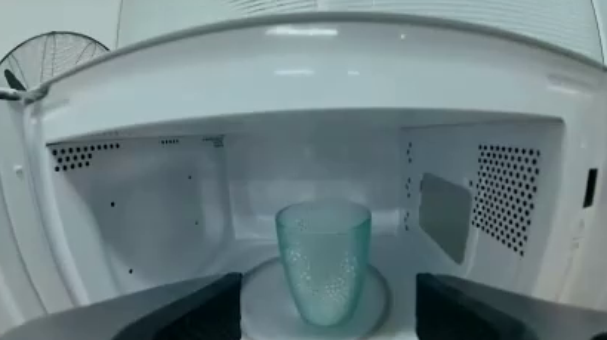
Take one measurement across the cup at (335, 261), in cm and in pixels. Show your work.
Actual span: about 6.8 cm
Opposite edges: (283, 268), (369, 258)
Span in the image = sqrt((369 - 283)^2 + (268 - 258)^2) = 87 px
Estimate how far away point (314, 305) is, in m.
0.167
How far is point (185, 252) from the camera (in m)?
0.225
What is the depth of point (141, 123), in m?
0.073
